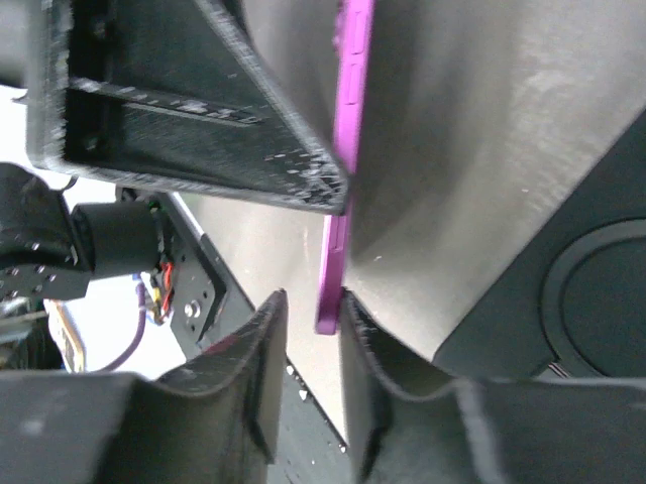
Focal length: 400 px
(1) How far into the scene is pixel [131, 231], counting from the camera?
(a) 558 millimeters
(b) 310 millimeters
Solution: (b) 310 millimeters
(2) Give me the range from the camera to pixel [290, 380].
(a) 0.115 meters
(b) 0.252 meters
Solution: (b) 0.252 meters
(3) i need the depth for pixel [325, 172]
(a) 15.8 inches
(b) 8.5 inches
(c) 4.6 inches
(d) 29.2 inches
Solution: (c) 4.6 inches
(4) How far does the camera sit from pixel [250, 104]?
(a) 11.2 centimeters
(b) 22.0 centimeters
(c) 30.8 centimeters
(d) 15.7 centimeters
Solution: (a) 11.2 centimeters
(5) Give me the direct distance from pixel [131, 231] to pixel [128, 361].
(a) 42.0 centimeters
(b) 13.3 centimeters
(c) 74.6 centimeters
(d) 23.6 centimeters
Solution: (d) 23.6 centimeters
